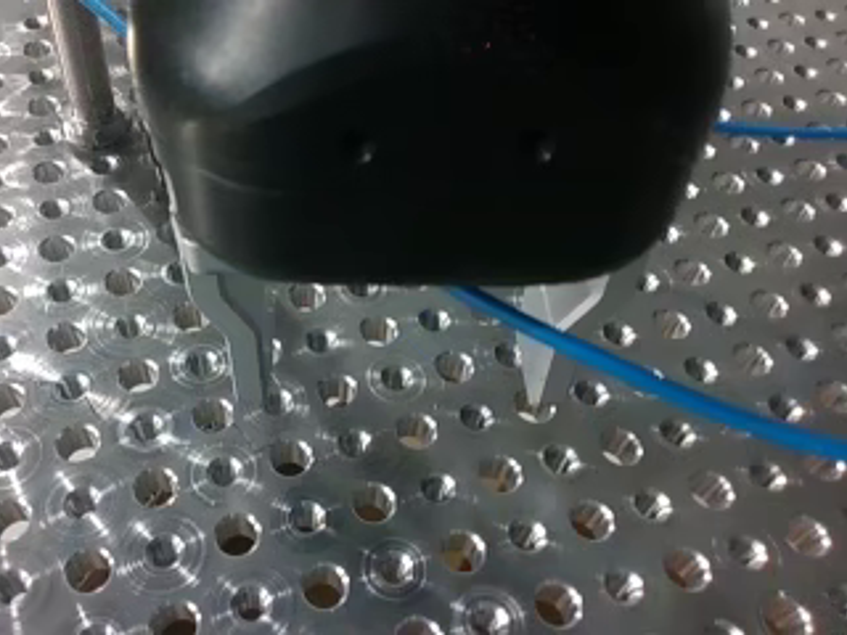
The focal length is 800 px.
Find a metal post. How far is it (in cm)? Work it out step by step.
Position in the image: (96, 117)
Opposite edges: (64, 76), (105, 68)
Span in the image = √((105 - 64)² + (76 - 68)²) = 42 px
Physical span ≈ 1.1 cm
Distance = focal length · physical span / span in the image = 800 · 1.1 / 42 = 21.0 cm
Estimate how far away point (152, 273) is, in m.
0.199
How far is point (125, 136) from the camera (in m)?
0.227
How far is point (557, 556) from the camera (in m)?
0.161
